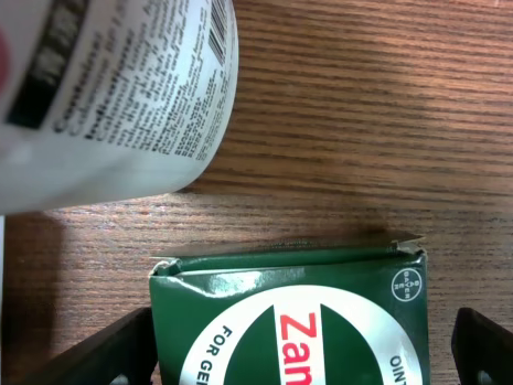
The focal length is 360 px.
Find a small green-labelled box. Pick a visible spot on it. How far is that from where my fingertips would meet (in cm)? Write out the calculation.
Where the fingertips would meet: at (306, 326), depth ~ 9.5 cm
Small green-labelled box: at (291, 316), depth ~ 7.7 cm
Forward = object depth - fingertip depth = 7.7 - 9.5 = -1.8 cm
Right of the fingertips ~ -0.3 cm
Down from the fingertips ~ -0.9 cm
Total distance = sqrt(forward**2 + right**2 + down**2) = sqrt((-1.8)**2 + (-0.3)**2 + (-0.9)**2) = 2.0 cm
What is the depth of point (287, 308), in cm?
7.7
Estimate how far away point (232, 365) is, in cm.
7.7
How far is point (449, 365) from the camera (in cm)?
11.0
